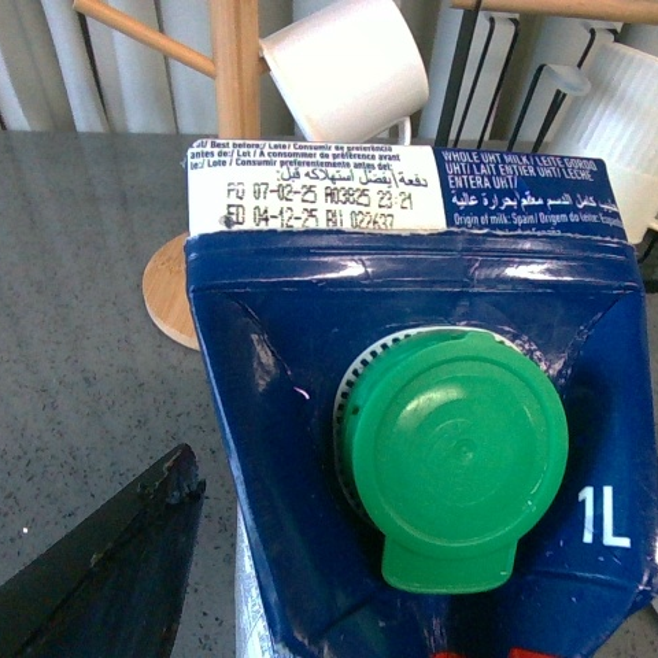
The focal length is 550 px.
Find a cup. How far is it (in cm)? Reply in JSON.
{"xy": [346, 67], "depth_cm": 25.9}
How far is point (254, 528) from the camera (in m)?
0.064
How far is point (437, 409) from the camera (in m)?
0.065
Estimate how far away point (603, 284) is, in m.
0.077
